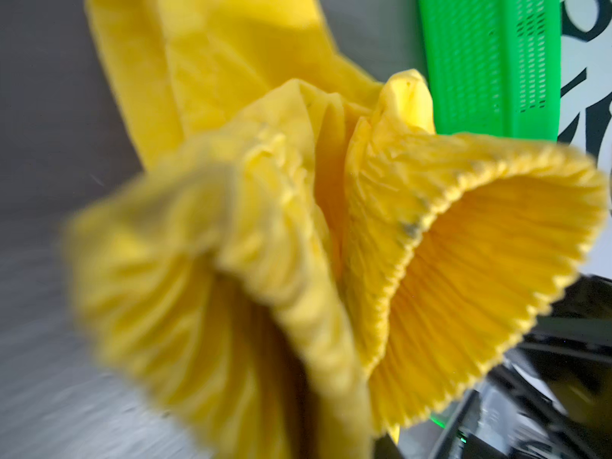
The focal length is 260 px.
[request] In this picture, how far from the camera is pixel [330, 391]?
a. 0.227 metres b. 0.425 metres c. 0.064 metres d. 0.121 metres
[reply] c
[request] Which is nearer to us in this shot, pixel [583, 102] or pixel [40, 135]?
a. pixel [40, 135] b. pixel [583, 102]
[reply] a
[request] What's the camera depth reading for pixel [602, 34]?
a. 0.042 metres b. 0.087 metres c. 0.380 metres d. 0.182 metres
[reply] c
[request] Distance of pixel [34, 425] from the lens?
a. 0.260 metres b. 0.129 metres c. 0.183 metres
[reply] b
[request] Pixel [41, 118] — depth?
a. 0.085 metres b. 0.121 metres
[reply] b
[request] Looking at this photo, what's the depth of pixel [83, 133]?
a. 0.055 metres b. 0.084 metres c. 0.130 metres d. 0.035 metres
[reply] c
